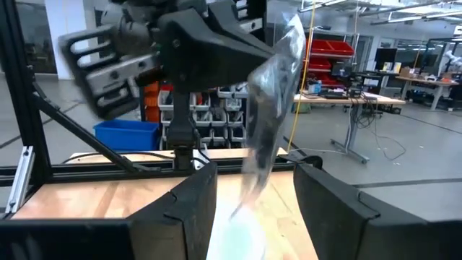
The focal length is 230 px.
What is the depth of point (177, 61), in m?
0.163
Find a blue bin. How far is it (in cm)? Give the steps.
Position in the image: (125, 136)
Edges: (95, 133), (157, 137)
Apparent size = √((157 - 95)² + (137 - 133)²) = 62 px
Actual size ≈ 54.9 cm
Distance = focal length × actual size / apparent size = 230 × 54.9 / 62 = 203.7 cm
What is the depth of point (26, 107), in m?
0.530
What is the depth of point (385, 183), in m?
2.380
